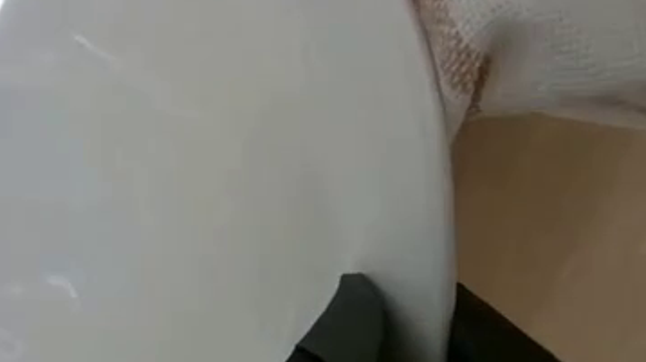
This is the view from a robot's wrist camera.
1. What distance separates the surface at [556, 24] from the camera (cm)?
9.9 centimeters
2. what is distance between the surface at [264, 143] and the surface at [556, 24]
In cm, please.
6.1 centimeters
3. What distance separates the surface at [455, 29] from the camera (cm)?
9.9 centimeters
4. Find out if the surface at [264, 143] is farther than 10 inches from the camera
Nope
